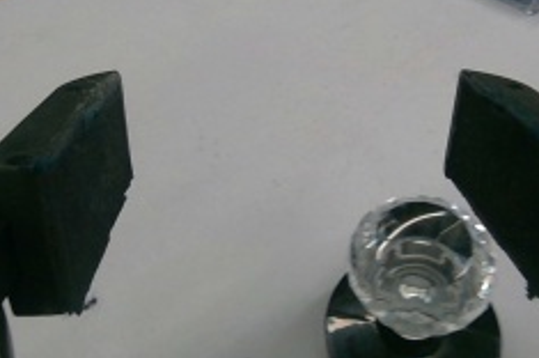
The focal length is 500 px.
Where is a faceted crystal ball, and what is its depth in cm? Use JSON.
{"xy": [420, 269], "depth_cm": 13.0}
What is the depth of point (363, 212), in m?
0.209
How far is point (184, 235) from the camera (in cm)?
21.7
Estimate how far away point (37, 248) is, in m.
0.075
